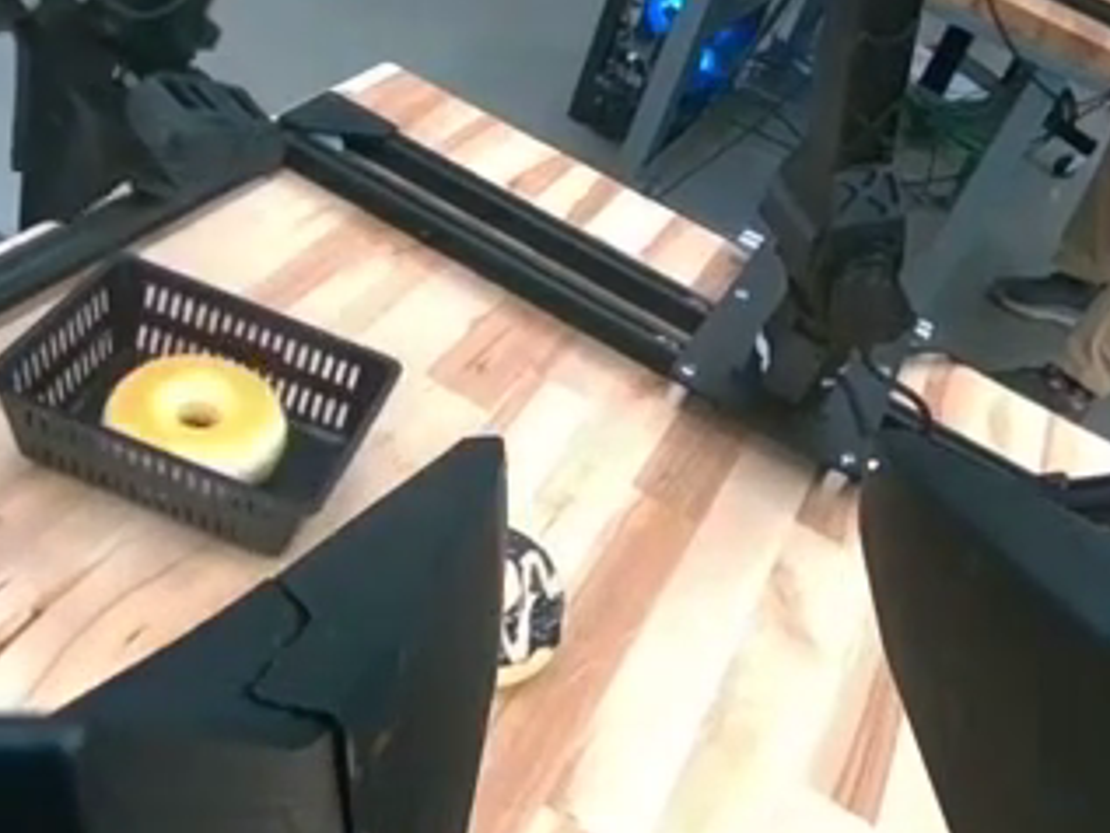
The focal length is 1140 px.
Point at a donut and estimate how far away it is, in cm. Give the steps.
Pixel: (194, 407)
Edge pixels: (124, 376), (286, 441)
Size in the image = √((286 - 124)² + (441 - 376)²) = 175 px
Physical size ≈ 8.1 cm
Depth = focal length × physical size / size in the image = 1140 × 8.1 / 175 = 52.8 cm
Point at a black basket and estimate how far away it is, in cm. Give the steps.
Pixel: (141, 316)
Edge pixels: (25, 335), (347, 464)
Size in the image = √((347 - 25)² + (464 - 335)²) = 347 px
Physical size ≈ 15.6 cm
Depth = focal length × physical size / size in the image = 1140 × 15.6 / 347 = 51.3 cm
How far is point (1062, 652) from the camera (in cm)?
7.1
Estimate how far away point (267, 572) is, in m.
0.51
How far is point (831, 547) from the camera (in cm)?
64.1
